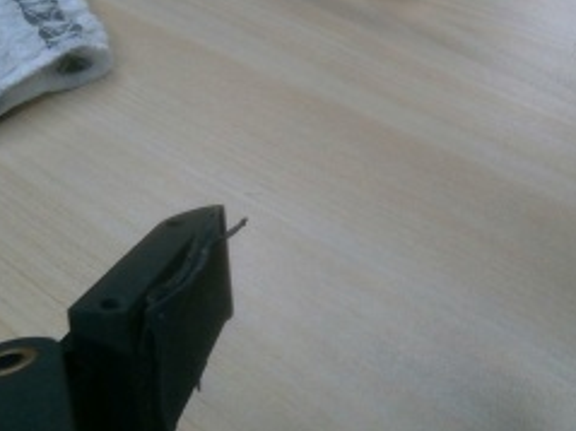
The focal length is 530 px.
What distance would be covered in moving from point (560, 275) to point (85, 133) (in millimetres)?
164

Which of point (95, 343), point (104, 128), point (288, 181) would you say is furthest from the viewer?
point (104, 128)

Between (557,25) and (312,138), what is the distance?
0.113 meters

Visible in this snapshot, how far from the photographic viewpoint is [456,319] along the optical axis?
0.137 m

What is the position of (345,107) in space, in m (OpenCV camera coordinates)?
(0.021, -0.039, 0.186)

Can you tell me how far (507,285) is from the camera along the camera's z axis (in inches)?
5.51

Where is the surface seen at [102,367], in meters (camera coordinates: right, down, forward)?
(-0.022, 0.018, 0.068)

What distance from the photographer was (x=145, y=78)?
0.680 ft

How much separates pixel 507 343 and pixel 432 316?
2.1 cm

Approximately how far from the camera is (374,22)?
8.23 inches

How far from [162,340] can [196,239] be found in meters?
0.020

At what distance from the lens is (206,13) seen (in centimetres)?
22.6

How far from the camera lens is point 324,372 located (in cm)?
13.6

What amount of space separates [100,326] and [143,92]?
0.495 feet

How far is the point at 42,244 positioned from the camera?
0.562 feet

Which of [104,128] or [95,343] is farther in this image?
[104,128]

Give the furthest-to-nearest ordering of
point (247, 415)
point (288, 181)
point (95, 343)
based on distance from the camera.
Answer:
point (288, 181) → point (247, 415) → point (95, 343)

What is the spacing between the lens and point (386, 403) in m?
0.129

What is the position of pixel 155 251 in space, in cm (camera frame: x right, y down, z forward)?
(-1.9, 0.5, 8.2)

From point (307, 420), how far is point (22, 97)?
0.152 metres

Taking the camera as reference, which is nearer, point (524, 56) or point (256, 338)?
point (256, 338)

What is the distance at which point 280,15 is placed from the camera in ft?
0.717

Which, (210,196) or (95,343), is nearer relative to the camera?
(95,343)
